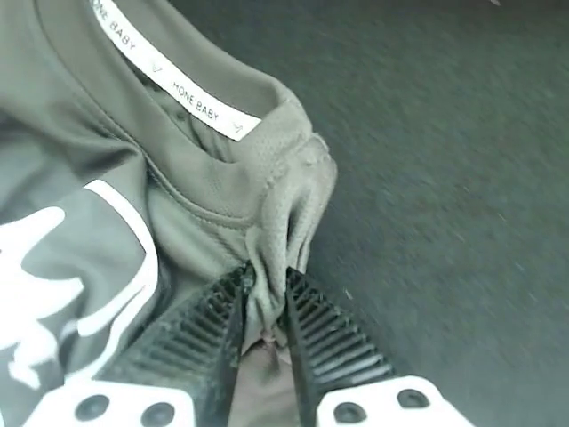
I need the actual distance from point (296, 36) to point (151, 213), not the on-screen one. Roughly 3.7 inches
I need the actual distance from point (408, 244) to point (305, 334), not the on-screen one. Roughly 3.7 inches
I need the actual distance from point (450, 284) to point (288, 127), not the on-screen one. Roughly 4.0 inches
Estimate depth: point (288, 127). Roughly 5.4 inches
